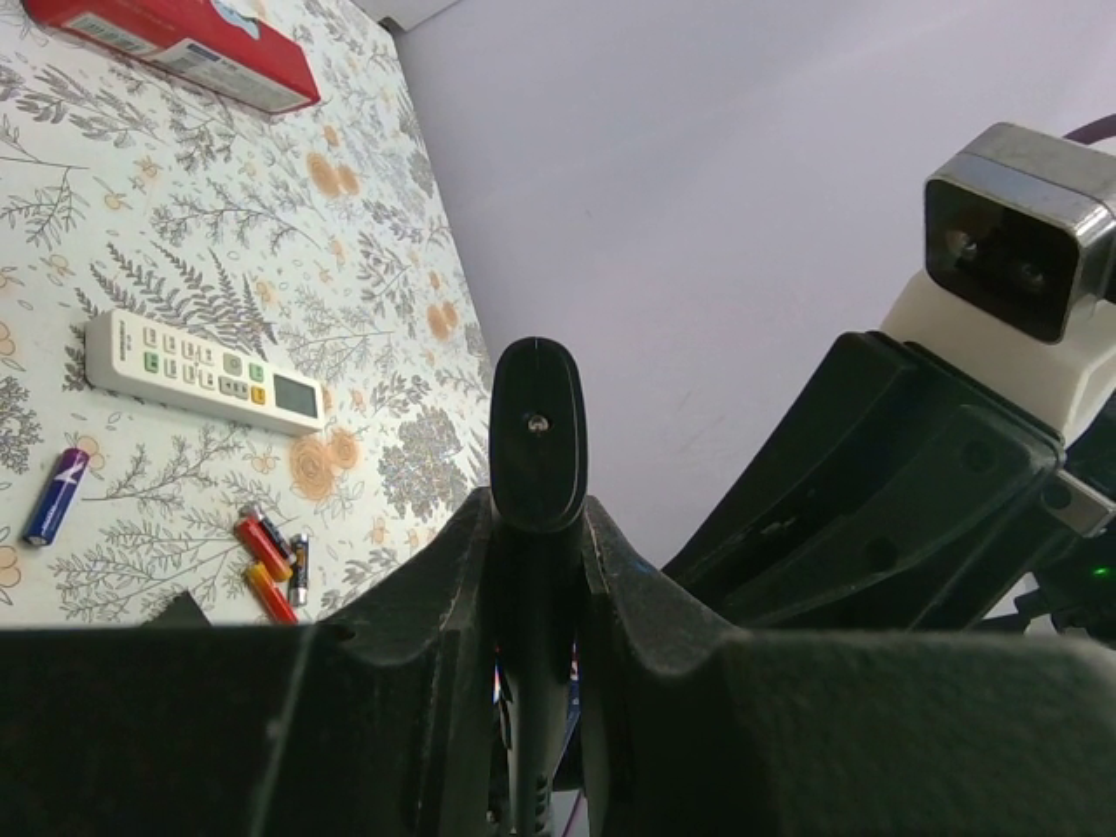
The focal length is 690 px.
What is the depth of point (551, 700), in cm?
12.4
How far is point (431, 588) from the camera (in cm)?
9.1
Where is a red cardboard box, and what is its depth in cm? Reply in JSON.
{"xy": [203, 42], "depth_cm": 39.7}
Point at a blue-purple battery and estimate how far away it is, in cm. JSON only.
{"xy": [60, 492], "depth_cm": 28.1}
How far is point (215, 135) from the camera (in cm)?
45.3
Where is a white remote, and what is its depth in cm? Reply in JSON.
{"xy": [136, 356], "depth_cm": 32.3}
